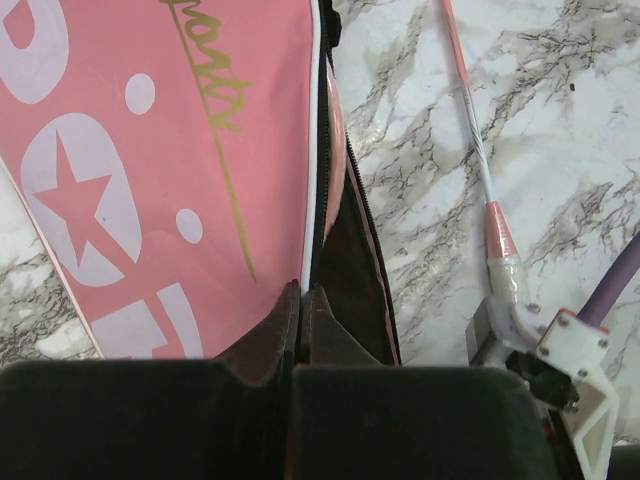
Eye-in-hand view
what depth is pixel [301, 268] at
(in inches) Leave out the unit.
5.7
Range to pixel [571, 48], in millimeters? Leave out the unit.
343
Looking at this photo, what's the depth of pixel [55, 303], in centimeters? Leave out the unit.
26.1
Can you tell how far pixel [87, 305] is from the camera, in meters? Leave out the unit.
0.256
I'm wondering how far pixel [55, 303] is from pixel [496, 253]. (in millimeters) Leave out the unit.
323
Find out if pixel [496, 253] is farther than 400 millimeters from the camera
No
